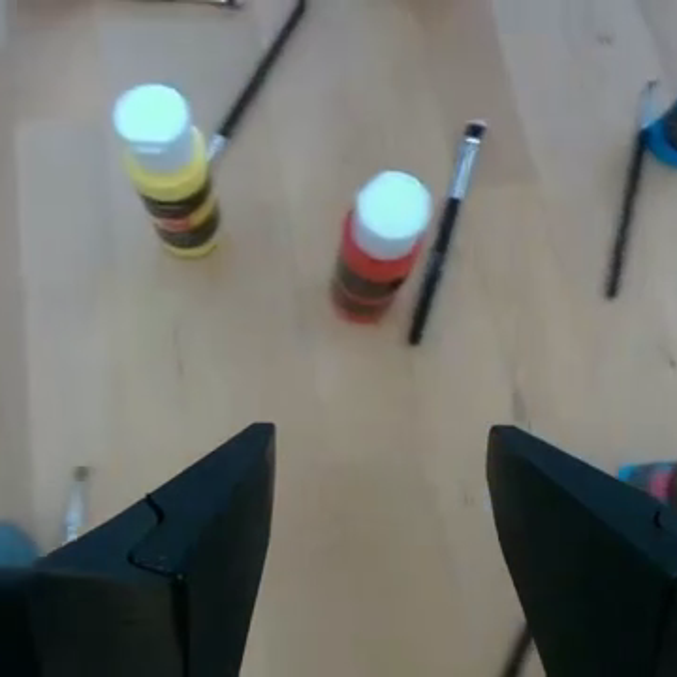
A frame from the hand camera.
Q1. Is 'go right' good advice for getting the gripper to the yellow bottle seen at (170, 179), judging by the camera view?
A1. no

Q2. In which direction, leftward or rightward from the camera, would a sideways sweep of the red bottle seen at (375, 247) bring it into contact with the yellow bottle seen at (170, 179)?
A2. leftward

